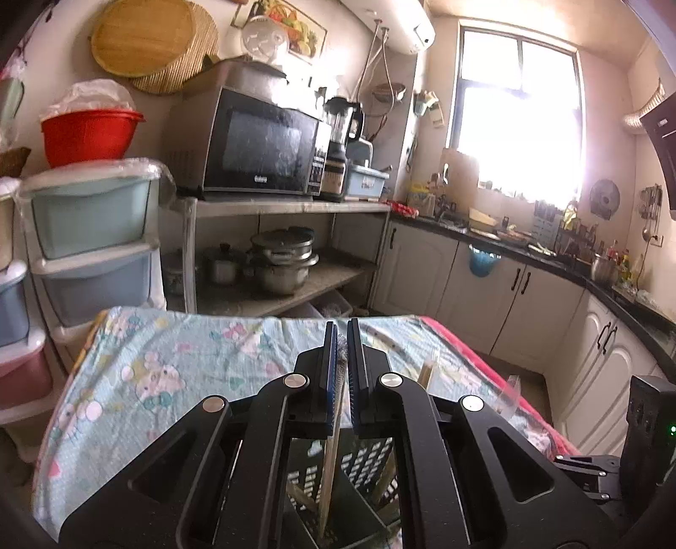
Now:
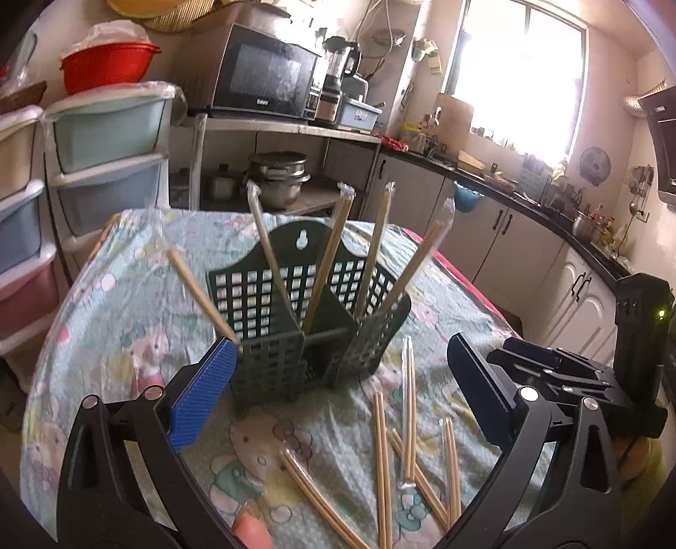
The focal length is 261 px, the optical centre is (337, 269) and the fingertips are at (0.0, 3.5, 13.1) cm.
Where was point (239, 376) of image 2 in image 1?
out of view
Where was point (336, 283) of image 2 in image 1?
[348, 462]
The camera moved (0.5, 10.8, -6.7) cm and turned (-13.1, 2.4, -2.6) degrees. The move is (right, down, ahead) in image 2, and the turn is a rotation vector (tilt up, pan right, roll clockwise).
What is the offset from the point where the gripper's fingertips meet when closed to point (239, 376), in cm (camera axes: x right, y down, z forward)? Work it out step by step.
Same point in image 1: out of view, so can't triangulate
Depth ~ 18.5 cm
Right of the camera ~ -7.8 cm
Down from the camera ~ 8.6 cm
From the fingertips = (right, down, depth) - fingertips = (-7.8, 8.6, 18.5) - (0.0, 3.5, 13.1) = (-7.8, 5.1, 5.4) cm
Between the fingers? no
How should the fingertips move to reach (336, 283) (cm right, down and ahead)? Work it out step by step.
Same point in image 1: (348, 462)
Lens distortion: too large to triangulate
Depth ~ 28.2 cm
Right of the camera = (x - centre x) * depth / focal length = (336 - 337) * 28.2 / 261 = -0.1 cm
Down from the camera = (y - centre y) * depth / focal length = (283 - 269) * 28.2 / 261 = 1.5 cm
From the fingertips = (right, down, depth) - fingertips = (-0.1, 1.5, 28.2) - (0.0, 3.5, 13.1) = (-0.1, -2.0, 15.1) cm
Between the fingers? no
